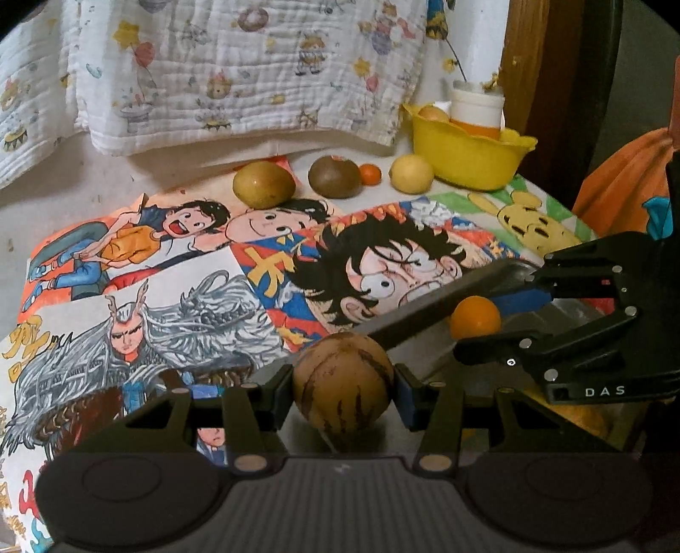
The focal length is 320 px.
Q1. Ignore everything else; how wide is the large brown fruit at (x=343, y=377)? Reply in plain English.
A1. The large brown fruit at (x=343, y=377): about 2 inches.

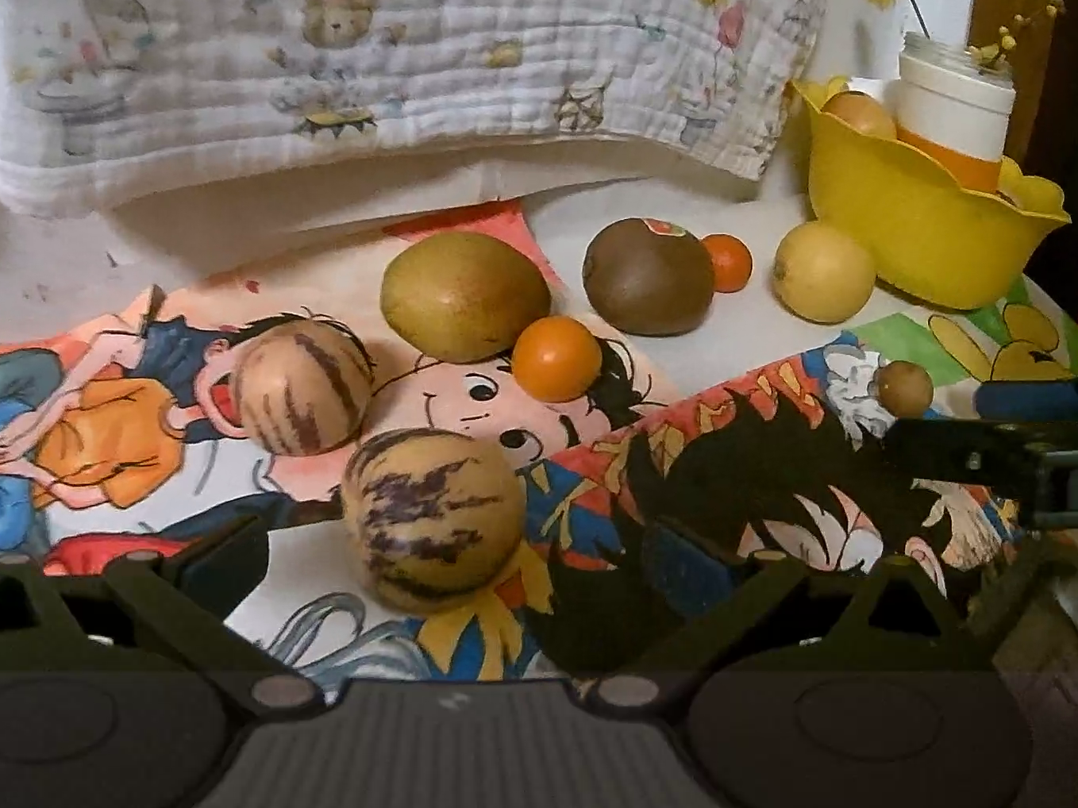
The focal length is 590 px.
Q2. Ignore everything else; how wide is the larger brown fruit at (x=460, y=294)? Reply in plain English.
A2. The larger brown fruit at (x=460, y=294): about 2 inches.

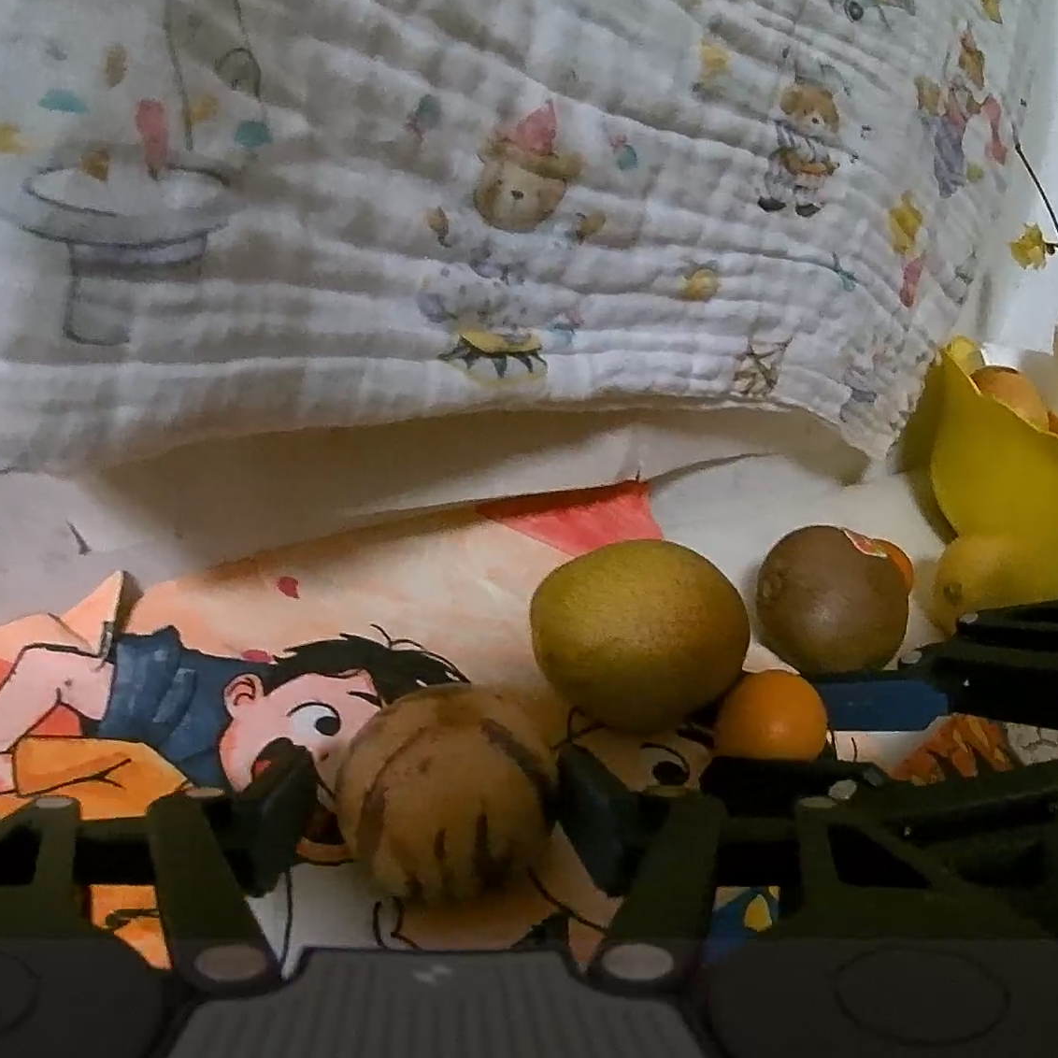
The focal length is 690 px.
Q3. Ignore everything else; how wide is the striped fruit at (x=446, y=782)? Reply in plain English.
A3. The striped fruit at (x=446, y=782): about 2 inches.

